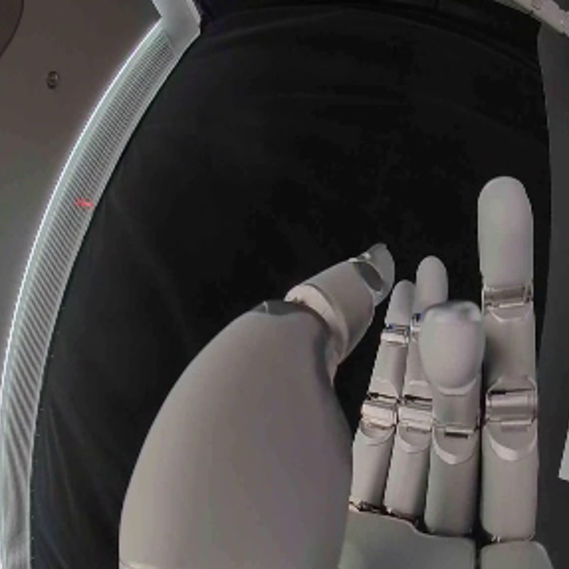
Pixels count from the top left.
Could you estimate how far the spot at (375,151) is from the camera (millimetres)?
646 millimetres
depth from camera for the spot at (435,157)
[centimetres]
58.3 centimetres
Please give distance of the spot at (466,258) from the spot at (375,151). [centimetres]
31.3 centimetres
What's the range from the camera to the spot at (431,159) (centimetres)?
58.6 centimetres
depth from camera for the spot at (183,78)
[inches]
45.0 inches
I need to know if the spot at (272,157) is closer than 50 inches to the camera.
yep
